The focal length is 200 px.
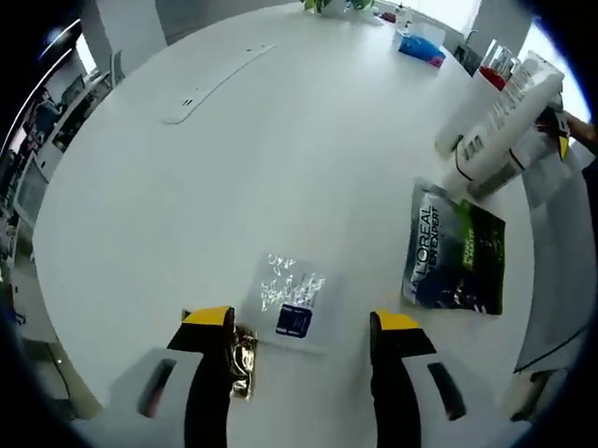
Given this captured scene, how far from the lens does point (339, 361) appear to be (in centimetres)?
11.6

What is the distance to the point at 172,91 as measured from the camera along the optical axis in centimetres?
23.3

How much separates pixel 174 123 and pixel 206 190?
0.453 feet

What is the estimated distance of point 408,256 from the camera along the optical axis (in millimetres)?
142

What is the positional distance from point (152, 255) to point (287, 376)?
151 mm

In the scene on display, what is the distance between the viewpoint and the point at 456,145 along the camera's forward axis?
147 millimetres

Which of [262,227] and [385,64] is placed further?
[385,64]

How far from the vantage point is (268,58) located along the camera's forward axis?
258 mm

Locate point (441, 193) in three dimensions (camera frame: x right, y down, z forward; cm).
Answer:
(14.1, -3.0, 16.3)

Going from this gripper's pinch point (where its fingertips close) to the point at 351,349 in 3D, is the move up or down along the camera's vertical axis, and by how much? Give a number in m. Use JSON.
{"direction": "down", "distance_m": 0.041}

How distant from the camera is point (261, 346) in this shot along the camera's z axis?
0.12m

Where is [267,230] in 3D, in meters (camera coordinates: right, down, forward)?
(-0.027, 0.005, 0.149)

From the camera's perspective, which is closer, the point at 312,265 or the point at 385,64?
the point at 312,265

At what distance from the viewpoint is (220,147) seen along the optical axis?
0.18 m

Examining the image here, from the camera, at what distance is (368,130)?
18.9cm

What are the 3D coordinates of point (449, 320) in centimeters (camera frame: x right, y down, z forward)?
(13.1, 8.6, 12.3)

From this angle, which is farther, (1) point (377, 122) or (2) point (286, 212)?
(1) point (377, 122)

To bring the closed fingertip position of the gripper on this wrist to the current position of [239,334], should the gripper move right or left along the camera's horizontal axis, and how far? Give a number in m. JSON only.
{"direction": "left", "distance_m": 0.043}

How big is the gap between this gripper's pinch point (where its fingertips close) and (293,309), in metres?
0.01

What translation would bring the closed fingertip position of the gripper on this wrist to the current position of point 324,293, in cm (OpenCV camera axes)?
(1.8, -0.1, 0.9)

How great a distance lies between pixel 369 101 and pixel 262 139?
5.95 inches

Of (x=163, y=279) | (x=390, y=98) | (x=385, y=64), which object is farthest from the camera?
(x=385, y=64)

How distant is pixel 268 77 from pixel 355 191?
219 mm

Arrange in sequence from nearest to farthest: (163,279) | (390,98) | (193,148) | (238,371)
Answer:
(238,371) < (163,279) < (193,148) < (390,98)

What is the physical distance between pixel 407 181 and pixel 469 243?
0.09 meters

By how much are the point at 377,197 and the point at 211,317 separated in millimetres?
151

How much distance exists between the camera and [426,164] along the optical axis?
17.6 centimetres
